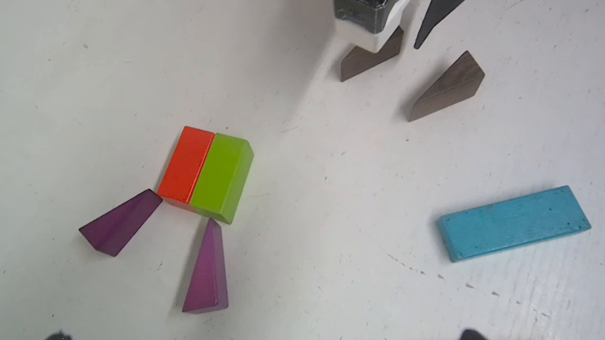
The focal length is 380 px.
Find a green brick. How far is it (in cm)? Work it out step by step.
Location: (223, 176)
Endpoints: (209, 217), (237, 138)
Size in the image = √((237 - 209)² + (217 - 138)²) = 84 px
Actual size ≈ 6.2 cm
Depth = focal length × actual size / size in the image = 380 × 6.2 / 84 = 28.0 cm
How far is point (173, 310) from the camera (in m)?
0.29
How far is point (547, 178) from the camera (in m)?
0.28
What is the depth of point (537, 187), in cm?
28.3
